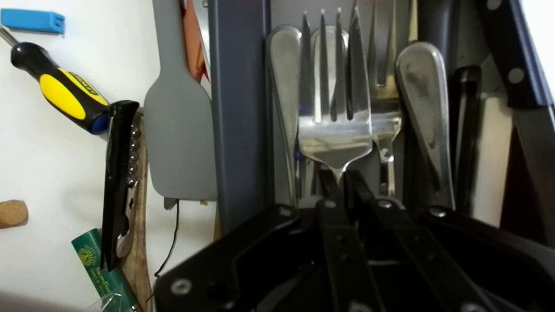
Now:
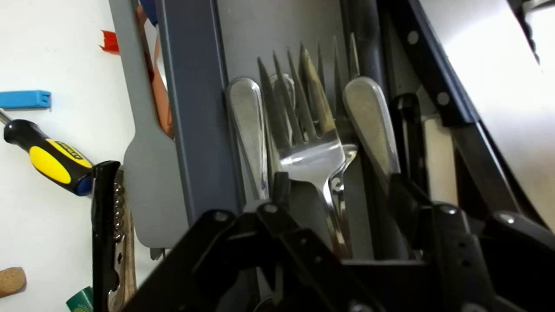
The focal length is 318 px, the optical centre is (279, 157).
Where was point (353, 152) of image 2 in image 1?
[398, 123]
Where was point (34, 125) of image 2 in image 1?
[44, 51]
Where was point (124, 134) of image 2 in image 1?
[144, 73]
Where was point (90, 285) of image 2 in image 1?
[98, 227]
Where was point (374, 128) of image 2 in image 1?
[429, 100]
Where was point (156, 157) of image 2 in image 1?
[180, 102]
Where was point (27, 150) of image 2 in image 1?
[37, 78]
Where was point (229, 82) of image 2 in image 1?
[272, 30]
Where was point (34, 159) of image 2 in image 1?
[44, 88]
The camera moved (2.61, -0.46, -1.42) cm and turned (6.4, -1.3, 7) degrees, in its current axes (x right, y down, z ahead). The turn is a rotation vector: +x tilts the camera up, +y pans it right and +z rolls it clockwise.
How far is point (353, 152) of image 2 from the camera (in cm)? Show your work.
Match in image 1: (398, 123)
Lens distortion: small
Without the rotation = (398, 123) rotated by (-6.4, 1.3, -7) degrees = (402, 144)
Disparity in x = 402 - 353 = 49 px
Pixels from centre = 402 - 279 = 123 px
Depth = (focal length · move right - pixels from centre · move ahead) / disparity = (318 · 2.61 - 123 · (-1.42)) / 49 = (829.98 - (-174.66)) / 49 = 1004.64 / 49 = 20.5 cm
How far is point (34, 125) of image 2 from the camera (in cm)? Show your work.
Match in image 1: (44, 51)
Lens distortion: small
Without the rotation = (44, 51) rotated by (-6.4, 1.3, -7) degrees = (52, 118)
Disparity in x = 52 - 34 = 18 px
Pixels from centre = 52 - 279 = -227 px
Depth = (focal length · move right - pixels from centre · move ahead) / disparity = (318 · 2.61 - (-227) · (-1.42)) / 18 = (829.98 - 322.34) / 18 = 507.64 / 18 = 28.2 cm
